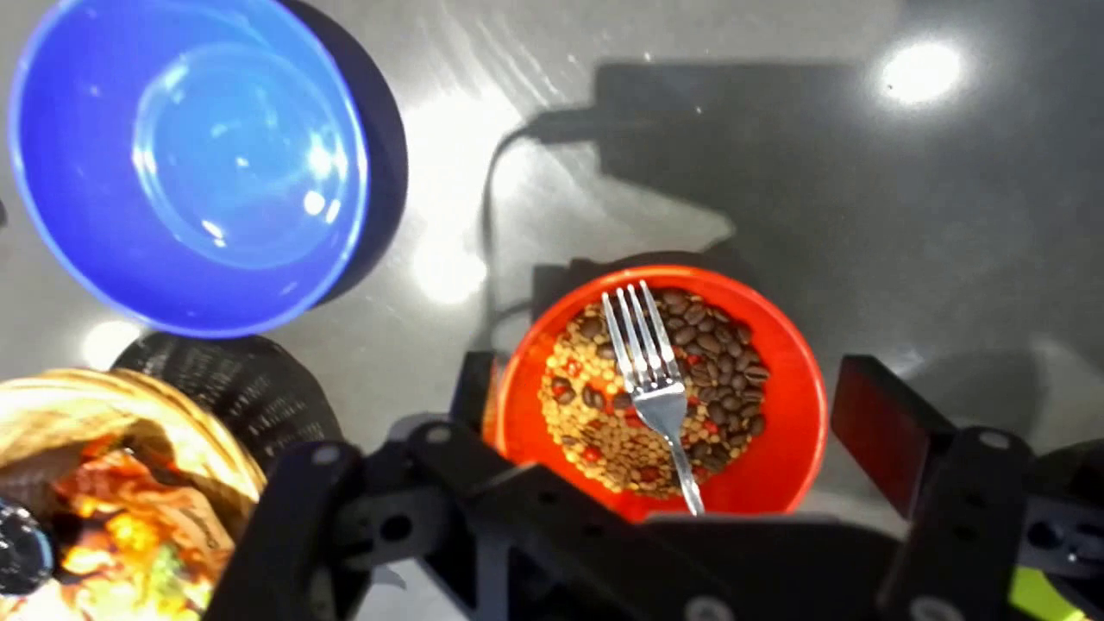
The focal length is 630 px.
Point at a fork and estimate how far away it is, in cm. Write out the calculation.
Pixel: (660, 405)
Edge pixels: (635, 409), (685, 393)
Span in the image = √((685 - 635)² + (409 - 393)²) = 52 px
True span ≈ 2.4 cm
Depth = focal length × true span / span in the image = 630 × 2.4 / 52 = 29.1 cm
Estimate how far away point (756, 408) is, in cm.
30.1
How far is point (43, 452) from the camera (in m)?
0.280
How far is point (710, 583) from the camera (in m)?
0.073
